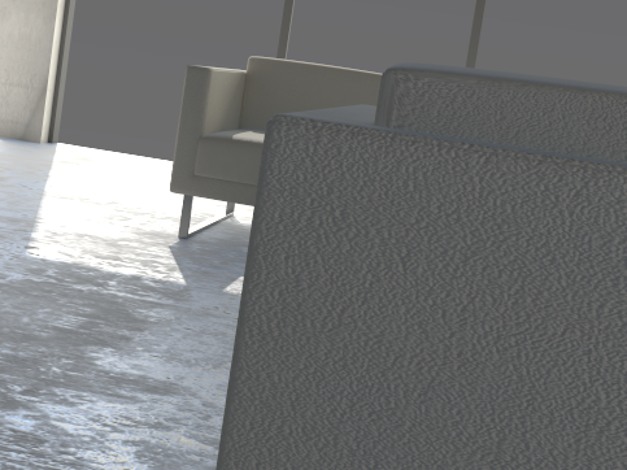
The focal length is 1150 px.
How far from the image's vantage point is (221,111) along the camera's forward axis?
4.10 m

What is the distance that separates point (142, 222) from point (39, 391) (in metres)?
2.13

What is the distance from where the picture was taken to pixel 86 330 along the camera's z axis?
252 cm

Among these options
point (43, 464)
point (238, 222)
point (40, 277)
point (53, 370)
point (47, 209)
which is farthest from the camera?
point (238, 222)

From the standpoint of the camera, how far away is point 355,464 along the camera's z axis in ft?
3.37

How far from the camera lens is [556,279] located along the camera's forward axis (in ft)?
3.22

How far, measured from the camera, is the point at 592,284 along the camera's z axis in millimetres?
978

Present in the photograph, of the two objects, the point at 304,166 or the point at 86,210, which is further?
the point at 86,210

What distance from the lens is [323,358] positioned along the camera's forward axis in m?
1.02

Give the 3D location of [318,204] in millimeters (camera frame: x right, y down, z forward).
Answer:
(4, -27, 1003)

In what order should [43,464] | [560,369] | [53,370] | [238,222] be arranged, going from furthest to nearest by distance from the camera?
[238,222] > [53,370] > [43,464] > [560,369]

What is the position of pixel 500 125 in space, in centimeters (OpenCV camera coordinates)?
(17, -10, 104)

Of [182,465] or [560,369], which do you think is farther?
[182,465]

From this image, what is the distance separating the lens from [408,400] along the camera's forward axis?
101 cm

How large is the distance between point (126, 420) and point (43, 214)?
7.02ft

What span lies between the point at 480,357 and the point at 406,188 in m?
0.16

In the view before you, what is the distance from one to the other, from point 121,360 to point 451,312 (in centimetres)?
144

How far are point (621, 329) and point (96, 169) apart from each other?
4815mm

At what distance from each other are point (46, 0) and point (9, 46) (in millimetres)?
337

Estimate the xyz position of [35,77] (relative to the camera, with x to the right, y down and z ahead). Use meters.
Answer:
(-1.57, -0.89, 6.40)

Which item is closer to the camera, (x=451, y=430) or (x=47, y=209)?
(x=451, y=430)

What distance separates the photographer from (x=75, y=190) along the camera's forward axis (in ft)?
15.5

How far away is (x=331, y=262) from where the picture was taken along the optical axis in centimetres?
101
